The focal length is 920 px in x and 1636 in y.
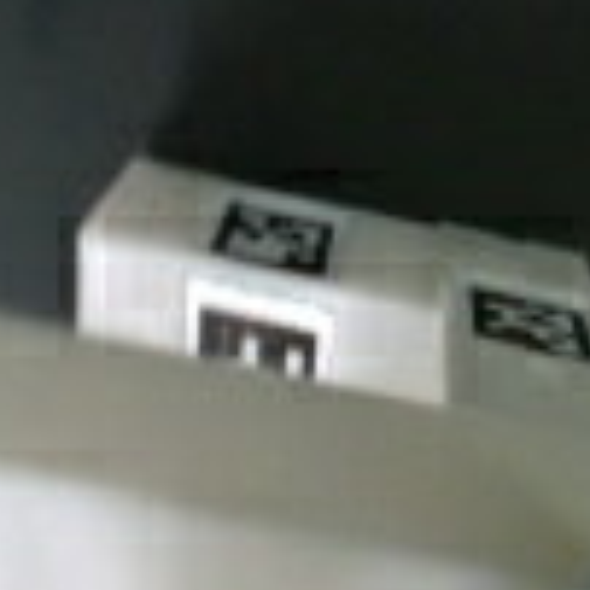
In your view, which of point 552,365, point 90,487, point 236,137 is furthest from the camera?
point 236,137

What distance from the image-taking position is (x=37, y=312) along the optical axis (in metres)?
0.196

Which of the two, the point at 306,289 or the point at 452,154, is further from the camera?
the point at 452,154

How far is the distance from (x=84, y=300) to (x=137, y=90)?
3.6 centimetres

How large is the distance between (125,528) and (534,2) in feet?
0.362

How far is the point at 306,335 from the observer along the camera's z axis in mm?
155

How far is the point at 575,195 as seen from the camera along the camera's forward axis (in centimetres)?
17.7

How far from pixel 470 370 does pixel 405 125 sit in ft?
0.184

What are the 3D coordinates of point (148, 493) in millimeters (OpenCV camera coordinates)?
(-14, 11, 95)

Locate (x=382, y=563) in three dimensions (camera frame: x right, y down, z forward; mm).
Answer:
(8, 15, 90)

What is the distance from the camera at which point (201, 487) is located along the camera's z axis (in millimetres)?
96

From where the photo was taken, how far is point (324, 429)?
0.108 m

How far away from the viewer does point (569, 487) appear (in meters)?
0.102

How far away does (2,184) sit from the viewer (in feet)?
0.637

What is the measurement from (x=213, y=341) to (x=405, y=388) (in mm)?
32

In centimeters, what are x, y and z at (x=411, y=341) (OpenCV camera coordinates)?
(1.9, 0.4, 15.3)

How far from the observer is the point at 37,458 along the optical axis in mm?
98

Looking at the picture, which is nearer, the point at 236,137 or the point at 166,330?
the point at 166,330

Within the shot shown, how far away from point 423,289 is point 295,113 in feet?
0.127

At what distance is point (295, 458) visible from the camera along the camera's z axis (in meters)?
0.103

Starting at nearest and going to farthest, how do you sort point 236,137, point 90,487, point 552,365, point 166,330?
1. point 90,487
2. point 552,365
3. point 166,330
4. point 236,137

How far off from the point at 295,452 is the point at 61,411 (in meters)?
0.025
